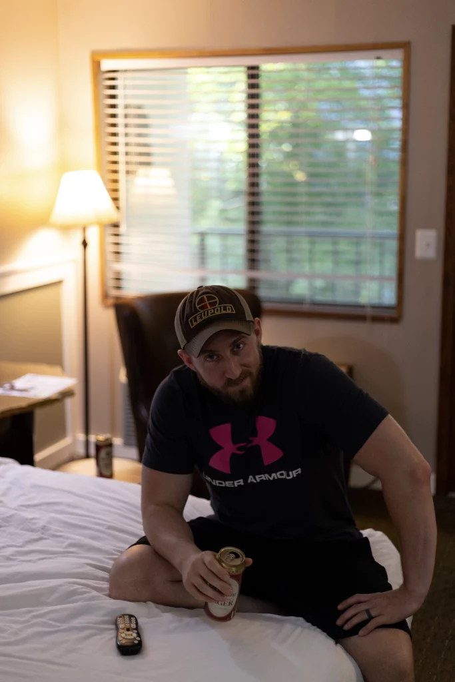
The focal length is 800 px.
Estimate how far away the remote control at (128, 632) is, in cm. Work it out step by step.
Edge pixels: (127, 613), (129, 656)
Physical size across the line of sight ≈ 8.3 cm
Apparent size = √((129 − 127)² + (656 − 613)²) = 43 px
Distance = focal length × physical size ÷ apparent size = 800 × 8.3 ÷ 43 = 154.4 cm
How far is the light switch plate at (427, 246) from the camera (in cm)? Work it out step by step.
Edge pixels: (426, 228), (426, 260)
Physical size across the line of sight ≈ 13.3 cm
Apparent size = 260 − 228 = 32 px
Distance = focal length × physical size ÷ apparent size = 800 × 13.3 ÷ 32 = 332.5 cm
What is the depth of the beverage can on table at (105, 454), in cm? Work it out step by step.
Edge pixels: (103, 434), (104, 478)
Physical size across the line of sight ≈ 17.8 cm
Apparent size = √((104 − 103)² + (478 − 434)²) = 44 px
Distance = focal length × physical size ÷ apparent size = 800 × 17.8 ÷ 44 = 323.6 cm
